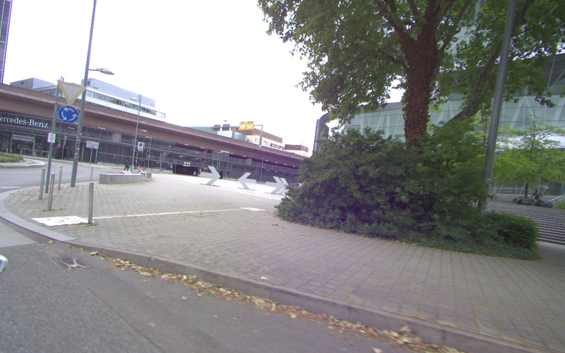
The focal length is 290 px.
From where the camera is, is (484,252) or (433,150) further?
(433,150)

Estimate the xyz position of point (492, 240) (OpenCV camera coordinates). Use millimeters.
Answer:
(6606, 1938, 9163)

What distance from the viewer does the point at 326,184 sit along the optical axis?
1030 cm

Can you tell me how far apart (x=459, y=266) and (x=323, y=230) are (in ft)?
12.1

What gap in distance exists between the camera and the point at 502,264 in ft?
22.8

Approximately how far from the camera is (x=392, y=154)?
1022 cm

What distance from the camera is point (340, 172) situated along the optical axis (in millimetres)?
9753

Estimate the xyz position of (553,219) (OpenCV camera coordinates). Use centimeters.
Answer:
(1846, 284, 1987)

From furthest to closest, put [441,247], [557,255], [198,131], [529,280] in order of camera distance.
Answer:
[198,131], [557,255], [441,247], [529,280]

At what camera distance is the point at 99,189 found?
13.1m

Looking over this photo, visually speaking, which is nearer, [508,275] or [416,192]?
[508,275]

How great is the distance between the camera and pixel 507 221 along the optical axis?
35.1 feet

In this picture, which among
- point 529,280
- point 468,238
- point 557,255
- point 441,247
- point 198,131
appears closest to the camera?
point 529,280

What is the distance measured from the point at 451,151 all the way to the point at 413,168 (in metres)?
1.28

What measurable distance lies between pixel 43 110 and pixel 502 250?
76.2 meters

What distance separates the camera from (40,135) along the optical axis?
56448mm

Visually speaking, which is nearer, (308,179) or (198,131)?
(308,179)

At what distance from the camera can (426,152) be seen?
34.1 feet

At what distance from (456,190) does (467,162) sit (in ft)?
4.34

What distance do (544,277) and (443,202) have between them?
400 centimetres

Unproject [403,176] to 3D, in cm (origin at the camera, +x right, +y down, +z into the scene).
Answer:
(414, 2, 1003)

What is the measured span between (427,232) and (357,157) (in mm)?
3419

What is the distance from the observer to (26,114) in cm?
5804
